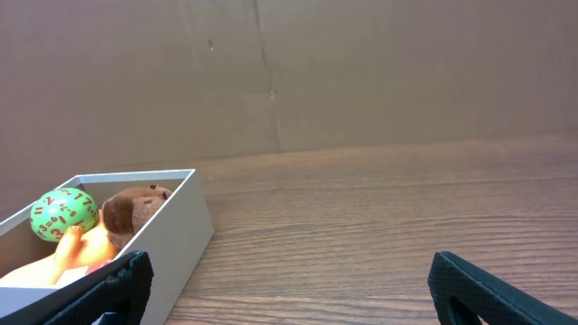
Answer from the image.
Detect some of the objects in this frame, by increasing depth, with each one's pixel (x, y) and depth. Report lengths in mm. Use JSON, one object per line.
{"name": "brown plush toy", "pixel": [127, 211], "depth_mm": 307}
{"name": "white box", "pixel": [176, 237], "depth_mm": 324}
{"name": "green ball", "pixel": [58, 209], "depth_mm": 336}

